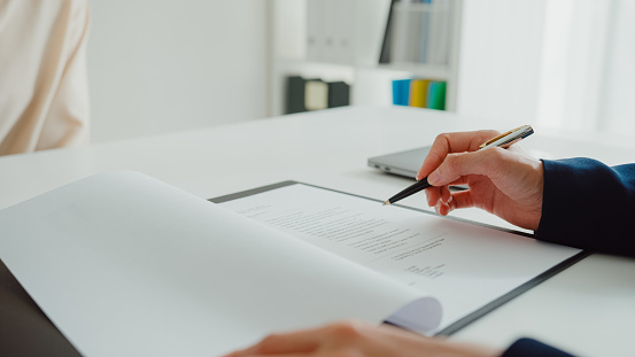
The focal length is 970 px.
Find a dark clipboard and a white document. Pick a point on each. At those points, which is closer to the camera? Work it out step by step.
Dark clipboard: at (470, 316), depth ≈ 66.8 cm
White document: at (408, 243), depth ≈ 77.8 cm
Comparison: 66.8 < 77.8
Closer to the camera: dark clipboard
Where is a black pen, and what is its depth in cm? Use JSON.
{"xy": [486, 145], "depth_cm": 87.4}
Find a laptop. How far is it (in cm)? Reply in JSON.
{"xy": [401, 162], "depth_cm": 100.7}
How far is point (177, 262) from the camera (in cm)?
68.5
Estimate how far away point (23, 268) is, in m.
0.707
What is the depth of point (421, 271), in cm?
72.5
